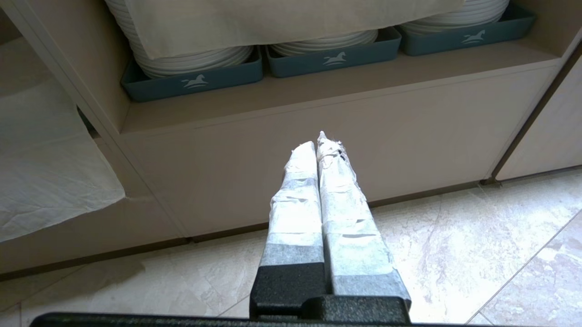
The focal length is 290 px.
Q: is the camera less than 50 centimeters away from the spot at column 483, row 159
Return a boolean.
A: False
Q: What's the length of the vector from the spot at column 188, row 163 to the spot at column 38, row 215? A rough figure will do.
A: 28 centimeters
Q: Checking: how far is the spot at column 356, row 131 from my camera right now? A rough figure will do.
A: 57 centimeters
